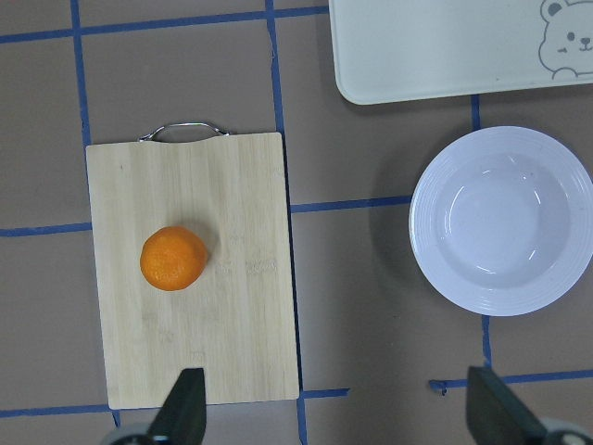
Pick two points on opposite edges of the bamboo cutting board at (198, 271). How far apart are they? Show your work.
True span ≈ 24.2 cm
Opposite edges: (97, 278), (289, 265)
Apparent span = sqrt((289 - 97)^2 + (278 - 265)^2) = 192 px
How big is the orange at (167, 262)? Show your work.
True span ≈ 7.3 cm
Opposite edges: (148, 282), (195, 235)
Apparent span = sqrt((195 - 148)^2 + (282 - 235)^2) = 66 px
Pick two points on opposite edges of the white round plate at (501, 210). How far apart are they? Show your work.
True span ≈ 22.2 cm
Opposite edges: (501, 127), (501, 315)
Apparent span = 315 - 127 = 188 px
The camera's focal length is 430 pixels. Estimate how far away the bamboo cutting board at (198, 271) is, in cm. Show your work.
Depth = focal length * true span / apparent span = 430 * 24.2 / 192 = 54.2 cm
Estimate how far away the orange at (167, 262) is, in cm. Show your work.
Depth = focal length * true span / apparent span = 430 * 7.3 / 66 = 47.6 cm
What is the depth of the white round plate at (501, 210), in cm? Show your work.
Depth = focal length * true span / apparent span = 430 * 22.2 / 188 = 50.8 cm
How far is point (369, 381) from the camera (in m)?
0.549
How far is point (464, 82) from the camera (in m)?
0.525
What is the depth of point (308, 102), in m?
0.532
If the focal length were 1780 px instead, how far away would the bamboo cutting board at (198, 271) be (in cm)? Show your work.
Depth = focal length * true span / apparent span = 1780 * 24.2 / 192 = 224.4 cm
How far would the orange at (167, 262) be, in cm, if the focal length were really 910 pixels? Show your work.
Depth = focal length * true span / apparent span = 910 * 7.3 / 66 = 100.7 cm
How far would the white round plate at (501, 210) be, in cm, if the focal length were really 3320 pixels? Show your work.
Depth = focal length * true span / apparent span = 3320 * 22.2 / 188 = 392.0 cm
